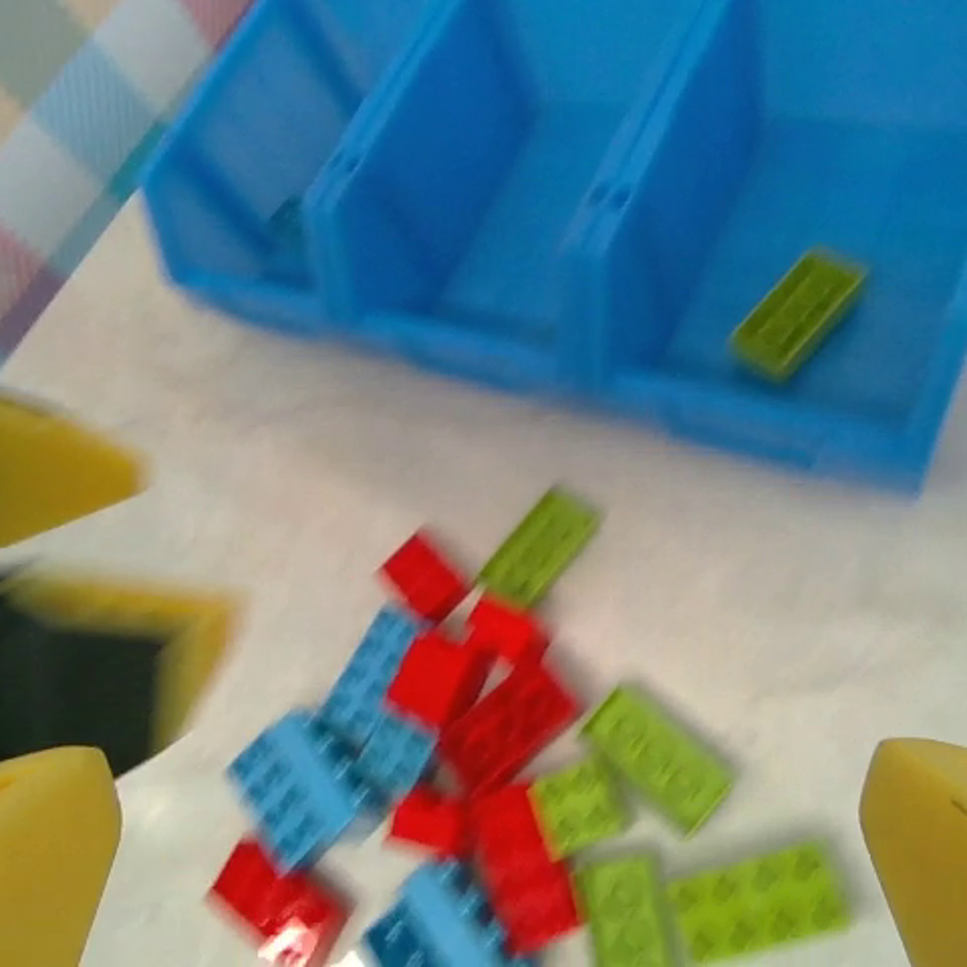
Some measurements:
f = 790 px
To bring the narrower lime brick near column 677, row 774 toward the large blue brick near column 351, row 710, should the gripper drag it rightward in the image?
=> no
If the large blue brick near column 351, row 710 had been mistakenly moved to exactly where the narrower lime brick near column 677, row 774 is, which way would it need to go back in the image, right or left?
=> left
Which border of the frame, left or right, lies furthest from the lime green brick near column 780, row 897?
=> left
